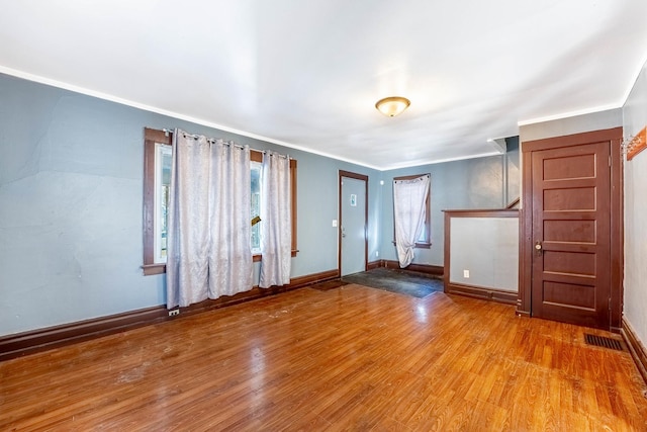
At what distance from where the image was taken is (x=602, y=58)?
218cm

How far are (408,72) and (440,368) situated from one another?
252 centimetres

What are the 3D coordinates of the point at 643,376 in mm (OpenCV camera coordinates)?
(2473, 1242, 2127)

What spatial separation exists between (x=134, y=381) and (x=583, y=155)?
16.4 feet

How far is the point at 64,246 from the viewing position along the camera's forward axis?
2699mm

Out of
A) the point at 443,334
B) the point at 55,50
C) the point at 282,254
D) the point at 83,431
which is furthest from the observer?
the point at 282,254

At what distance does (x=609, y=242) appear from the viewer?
3.04m

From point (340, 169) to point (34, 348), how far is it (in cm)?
490

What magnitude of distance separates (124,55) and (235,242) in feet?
7.76

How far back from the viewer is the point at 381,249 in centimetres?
693

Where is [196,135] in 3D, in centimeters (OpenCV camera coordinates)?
(-165, -105, 358)

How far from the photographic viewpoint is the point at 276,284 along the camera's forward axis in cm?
442

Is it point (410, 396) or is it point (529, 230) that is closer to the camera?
point (410, 396)

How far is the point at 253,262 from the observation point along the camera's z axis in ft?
13.8

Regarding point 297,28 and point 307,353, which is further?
point 307,353

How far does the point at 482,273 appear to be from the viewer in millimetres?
4230

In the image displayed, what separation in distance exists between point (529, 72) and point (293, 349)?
324 centimetres

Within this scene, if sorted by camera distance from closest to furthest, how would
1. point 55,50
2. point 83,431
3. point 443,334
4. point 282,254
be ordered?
point 83,431, point 55,50, point 443,334, point 282,254

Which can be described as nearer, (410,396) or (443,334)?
(410,396)

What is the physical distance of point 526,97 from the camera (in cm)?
285

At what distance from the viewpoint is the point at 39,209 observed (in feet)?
8.48

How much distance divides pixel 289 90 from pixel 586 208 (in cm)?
358

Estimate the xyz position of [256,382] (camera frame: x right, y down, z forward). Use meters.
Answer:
(-0.51, 1.26, 2.08)
